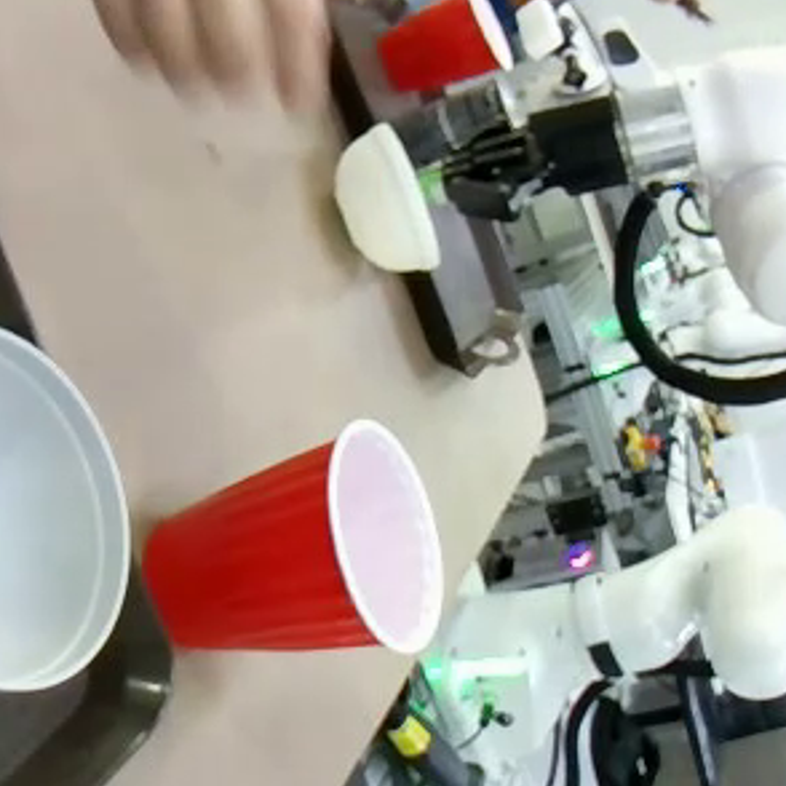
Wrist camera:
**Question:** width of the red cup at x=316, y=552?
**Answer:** The span of the red cup at x=316, y=552 from edge to edge is 3.0 inches.

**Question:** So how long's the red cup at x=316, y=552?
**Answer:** In the real world, the longest dimension of the red cup at x=316, y=552 is about 5.0 inches.

